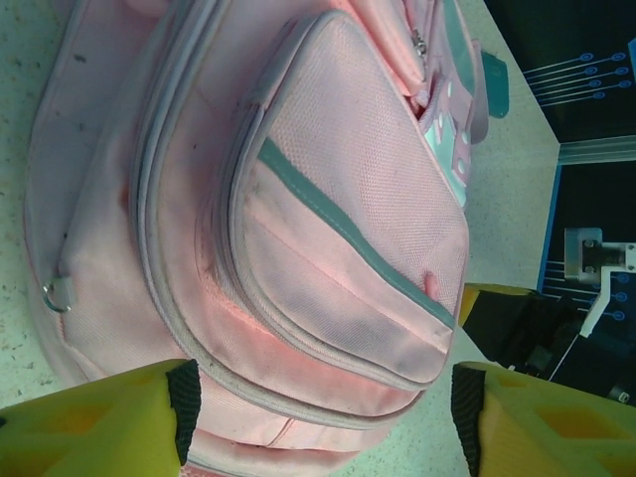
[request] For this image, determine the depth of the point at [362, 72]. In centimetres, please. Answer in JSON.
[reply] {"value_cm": 18.7}
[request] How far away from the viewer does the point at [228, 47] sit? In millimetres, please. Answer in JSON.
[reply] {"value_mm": 162}
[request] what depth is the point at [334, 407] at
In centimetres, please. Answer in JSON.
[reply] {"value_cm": 20.0}
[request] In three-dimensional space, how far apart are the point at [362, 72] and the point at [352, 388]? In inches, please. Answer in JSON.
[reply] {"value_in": 6.5}
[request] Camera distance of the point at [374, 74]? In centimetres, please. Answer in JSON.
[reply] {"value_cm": 19.4}
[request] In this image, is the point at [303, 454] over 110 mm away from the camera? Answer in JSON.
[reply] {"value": true}
